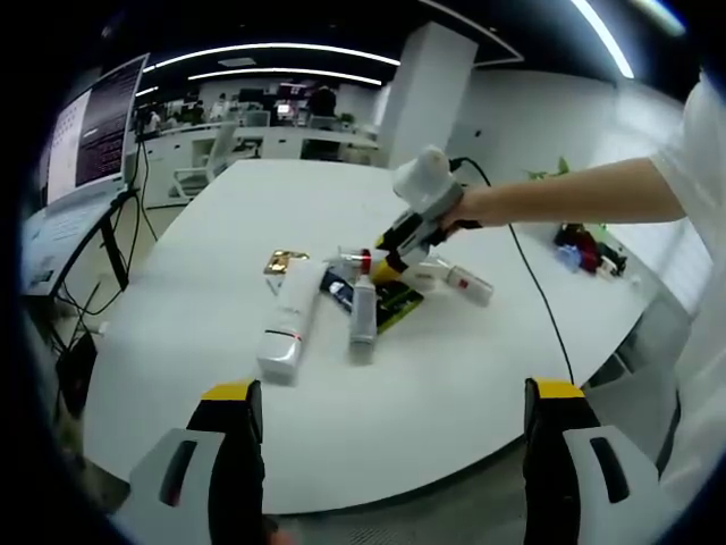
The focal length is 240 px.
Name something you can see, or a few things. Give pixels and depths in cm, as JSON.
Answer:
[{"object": "grey tube", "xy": [363, 312], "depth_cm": 27.1}, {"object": "gold packet", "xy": [286, 261], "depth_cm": 35.8}, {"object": "large white tube", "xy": [289, 321], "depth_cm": 23.7}, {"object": "red-banded bottle", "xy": [366, 263], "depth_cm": 34.7}]

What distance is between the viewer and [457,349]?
30.0 centimetres

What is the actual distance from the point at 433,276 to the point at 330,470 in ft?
1.07

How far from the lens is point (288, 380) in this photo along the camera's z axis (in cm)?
21.2

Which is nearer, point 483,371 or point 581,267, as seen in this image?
point 483,371

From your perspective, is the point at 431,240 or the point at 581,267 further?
the point at 581,267

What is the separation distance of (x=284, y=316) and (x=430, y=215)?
20.5 centimetres

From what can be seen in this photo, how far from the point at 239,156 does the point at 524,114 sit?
14.483ft

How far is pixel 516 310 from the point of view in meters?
0.41

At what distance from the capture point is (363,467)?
16.1cm

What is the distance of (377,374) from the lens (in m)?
0.25

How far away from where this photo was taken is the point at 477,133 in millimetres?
2698

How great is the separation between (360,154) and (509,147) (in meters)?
2.21

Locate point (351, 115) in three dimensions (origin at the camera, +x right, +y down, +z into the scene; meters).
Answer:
(-0.823, -3.761, 4.533)

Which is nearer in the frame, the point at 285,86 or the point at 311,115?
the point at 311,115

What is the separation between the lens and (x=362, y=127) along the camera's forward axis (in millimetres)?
4523

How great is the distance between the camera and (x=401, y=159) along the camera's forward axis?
261.3 centimetres

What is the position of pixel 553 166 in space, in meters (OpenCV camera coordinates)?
(1.753, -1.195, 1.881)
